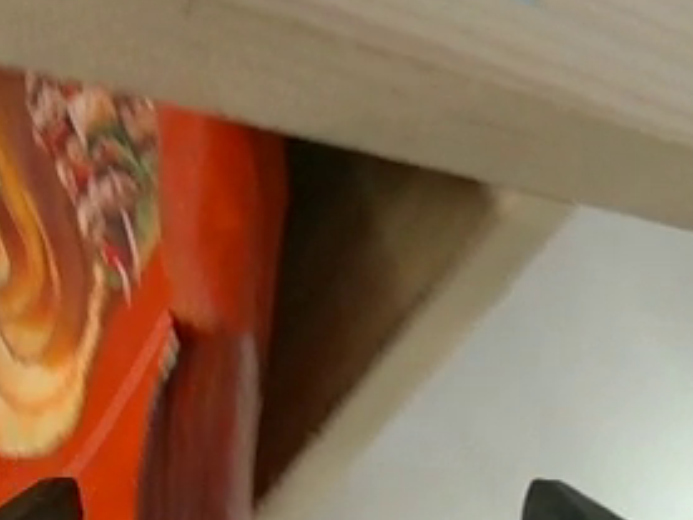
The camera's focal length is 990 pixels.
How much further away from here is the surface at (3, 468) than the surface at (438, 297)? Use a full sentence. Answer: How much farther the surface at (3, 468) is than the surface at (438, 297) from the camera: 6.9cm.
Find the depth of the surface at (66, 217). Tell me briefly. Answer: The surface at (66, 217) sits 20.7cm from the camera.
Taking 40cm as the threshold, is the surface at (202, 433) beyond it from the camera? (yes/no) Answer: no
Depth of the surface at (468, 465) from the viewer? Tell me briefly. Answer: The camera depth at the surface at (468, 465) is 45.1cm.
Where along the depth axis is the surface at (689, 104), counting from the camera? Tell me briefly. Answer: The camera depth at the surface at (689, 104) is 17.5cm.
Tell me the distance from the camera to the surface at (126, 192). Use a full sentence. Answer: The range from the camera to the surface at (126, 192) is 18.6cm.
